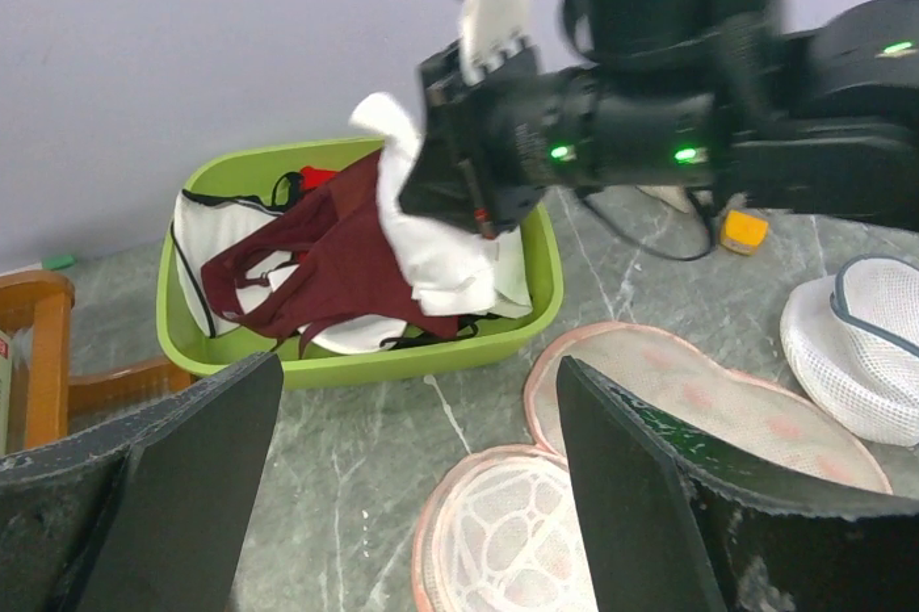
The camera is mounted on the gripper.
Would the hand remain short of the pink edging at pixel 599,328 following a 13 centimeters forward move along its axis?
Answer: yes
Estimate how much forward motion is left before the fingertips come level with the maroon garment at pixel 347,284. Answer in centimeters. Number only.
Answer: 25.0
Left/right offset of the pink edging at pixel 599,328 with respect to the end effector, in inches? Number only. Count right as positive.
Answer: 6.4
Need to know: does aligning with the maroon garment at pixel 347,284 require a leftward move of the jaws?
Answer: yes
